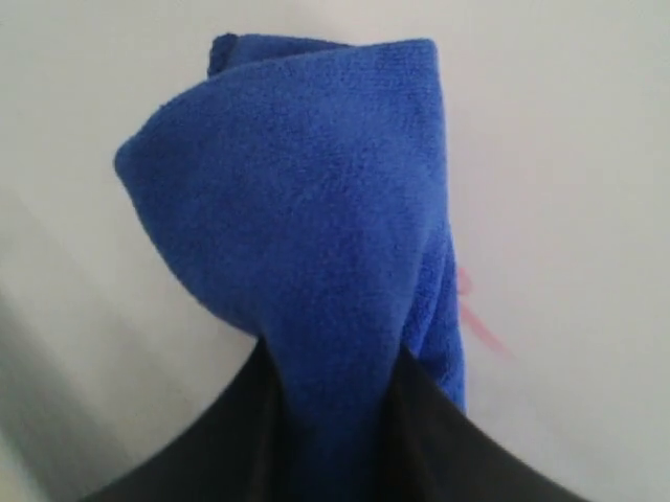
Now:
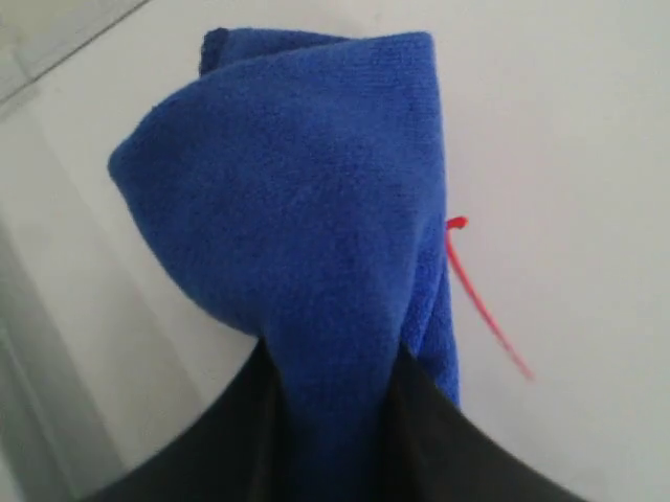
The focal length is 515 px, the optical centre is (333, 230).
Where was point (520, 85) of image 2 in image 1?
out of view
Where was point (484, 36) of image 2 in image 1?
out of view
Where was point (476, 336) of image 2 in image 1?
hidden
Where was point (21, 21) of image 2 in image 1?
out of view
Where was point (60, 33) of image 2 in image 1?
out of view
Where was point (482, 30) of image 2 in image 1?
out of view
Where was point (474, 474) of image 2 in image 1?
on the gripper
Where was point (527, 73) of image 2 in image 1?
out of view
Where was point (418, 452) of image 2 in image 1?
on the gripper
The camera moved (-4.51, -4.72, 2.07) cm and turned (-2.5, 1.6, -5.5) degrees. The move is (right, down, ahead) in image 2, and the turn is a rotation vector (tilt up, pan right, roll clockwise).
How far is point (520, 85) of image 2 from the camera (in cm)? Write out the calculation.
Match in image 1: out of view, so can't triangulate
Estimated depth ≈ 14.9 cm
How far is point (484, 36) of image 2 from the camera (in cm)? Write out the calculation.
Match in image 1: out of view, so can't triangulate
Estimated depth ≈ 15.4 cm
